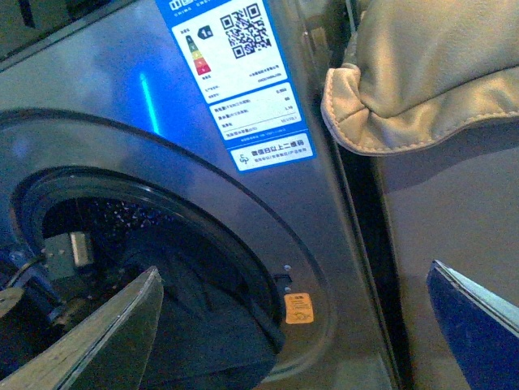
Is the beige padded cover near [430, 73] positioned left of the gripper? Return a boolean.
false
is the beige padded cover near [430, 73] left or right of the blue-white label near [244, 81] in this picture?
right
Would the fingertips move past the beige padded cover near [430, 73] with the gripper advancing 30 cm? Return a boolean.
true
